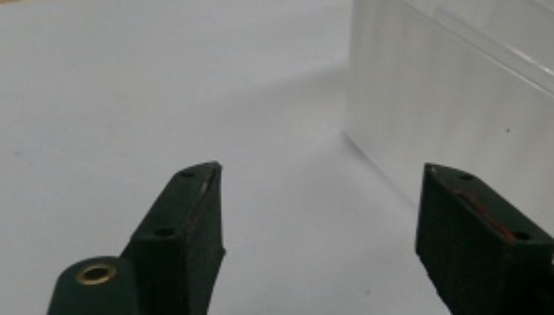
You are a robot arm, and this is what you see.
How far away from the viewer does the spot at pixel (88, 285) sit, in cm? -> 6.5 cm.
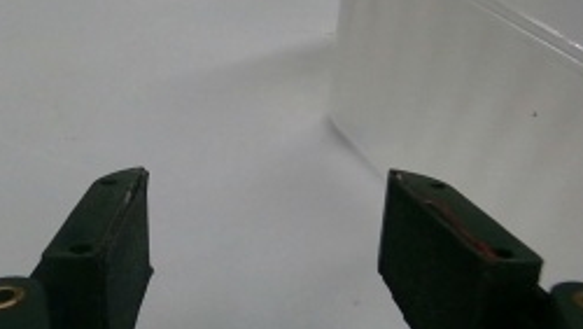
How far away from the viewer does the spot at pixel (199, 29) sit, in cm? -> 29.0 cm.
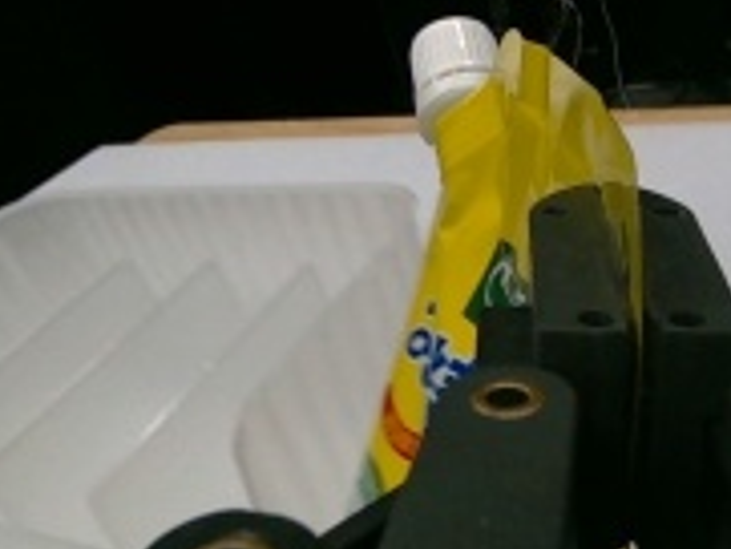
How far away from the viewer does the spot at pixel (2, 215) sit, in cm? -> 43.7 cm.
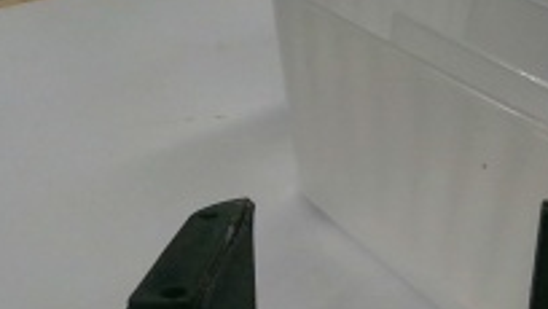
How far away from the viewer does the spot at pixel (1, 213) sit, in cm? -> 23.8 cm.
